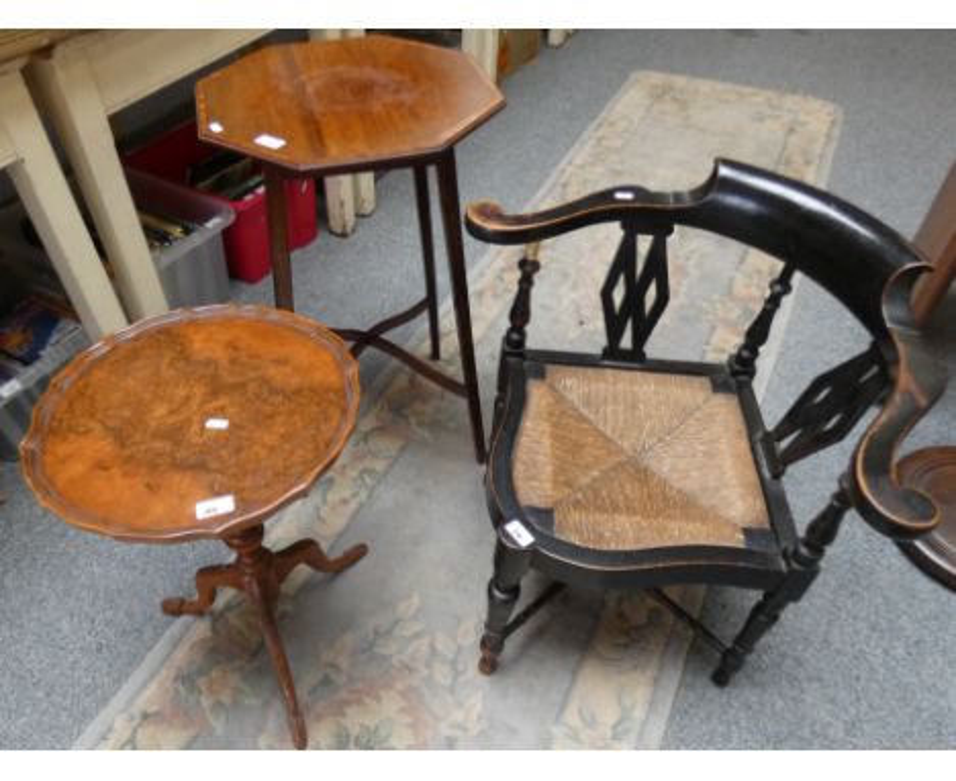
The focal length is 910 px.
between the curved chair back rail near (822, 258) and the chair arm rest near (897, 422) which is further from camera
curved chair back rail

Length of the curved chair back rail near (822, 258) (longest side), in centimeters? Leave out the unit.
73.4

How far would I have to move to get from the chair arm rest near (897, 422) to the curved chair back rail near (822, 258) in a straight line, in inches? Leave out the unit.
13.2

